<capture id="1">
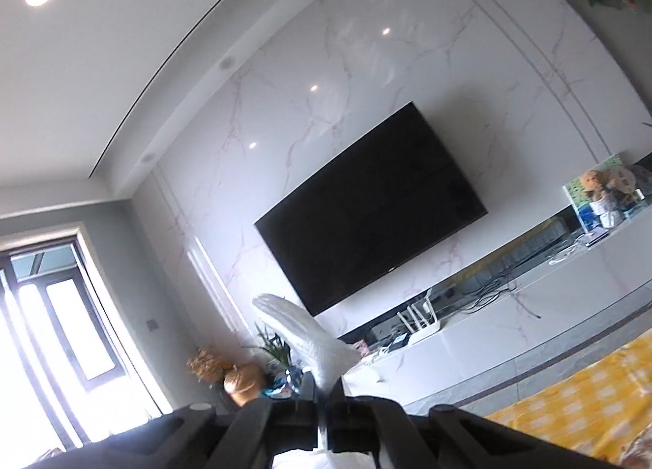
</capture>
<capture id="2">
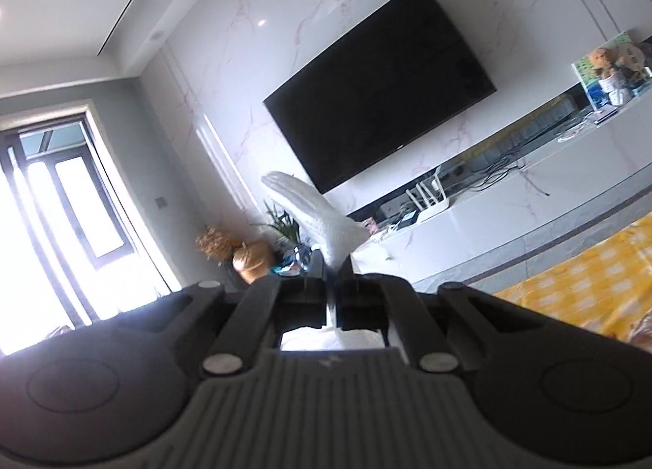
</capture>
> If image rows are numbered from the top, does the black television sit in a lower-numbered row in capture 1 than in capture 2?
No
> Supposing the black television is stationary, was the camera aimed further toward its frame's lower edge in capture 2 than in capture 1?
Yes
